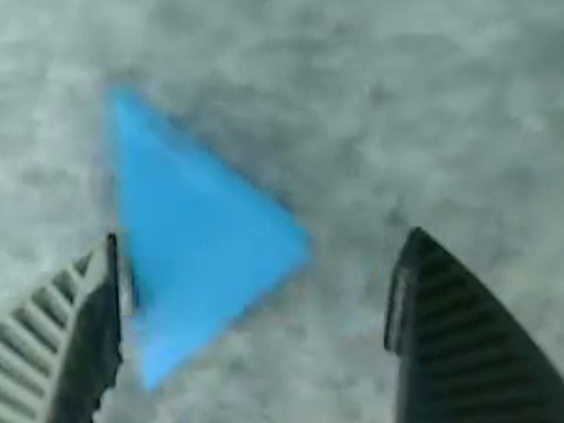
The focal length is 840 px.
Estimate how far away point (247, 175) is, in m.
0.115
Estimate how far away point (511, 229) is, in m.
0.119
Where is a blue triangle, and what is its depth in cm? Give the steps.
Position in the image: (212, 242)
Edge pixels: (127, 238), (290, 216)
Apparent size = √((290 - 127)² + (238 - 216)²) = 164 px
Real size ≈ 2.2 cm
Distance from the camera = focal length × real size / apparent size = 840 × 2.2 / 164 = 11.3 cm
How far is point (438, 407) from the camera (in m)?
0.091
